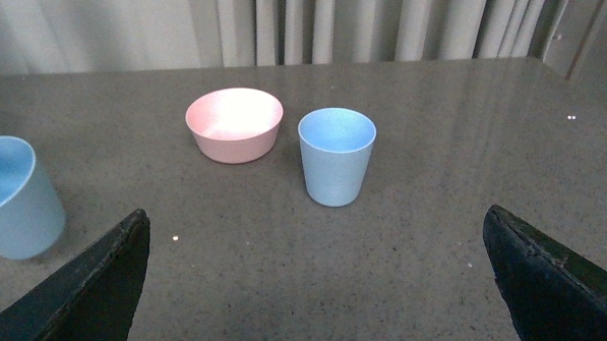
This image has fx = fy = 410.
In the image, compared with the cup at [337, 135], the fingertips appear lower.
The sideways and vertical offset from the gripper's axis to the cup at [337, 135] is 0.052 meters to the right and 0.162 meters down.
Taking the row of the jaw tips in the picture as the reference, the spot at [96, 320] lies below it.
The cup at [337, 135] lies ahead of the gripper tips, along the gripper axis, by 0.307 meters.
